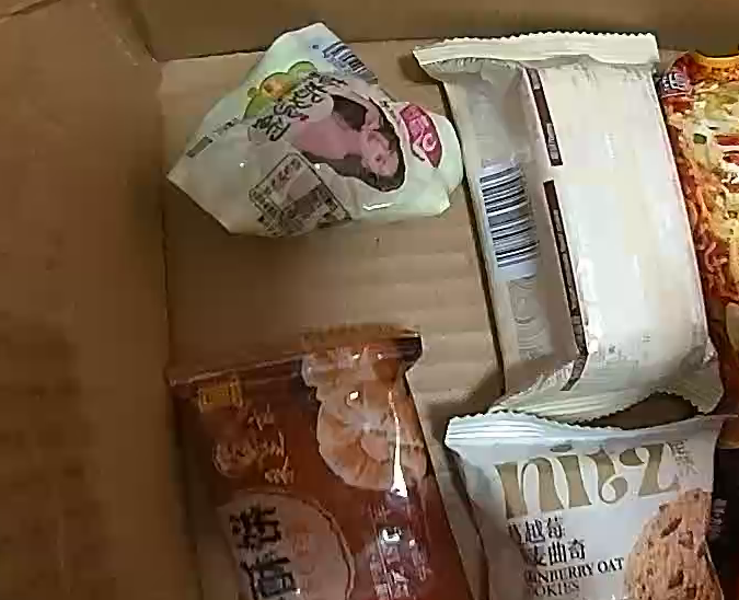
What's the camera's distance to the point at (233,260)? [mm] 169 millimetres
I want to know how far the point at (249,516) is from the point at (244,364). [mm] 36 millimetres
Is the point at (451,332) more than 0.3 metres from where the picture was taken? no
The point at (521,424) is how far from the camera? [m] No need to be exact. 0.15 metres
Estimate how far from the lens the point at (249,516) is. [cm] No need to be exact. 15 centimetres
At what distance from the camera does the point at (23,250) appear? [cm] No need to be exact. 10 centimetres
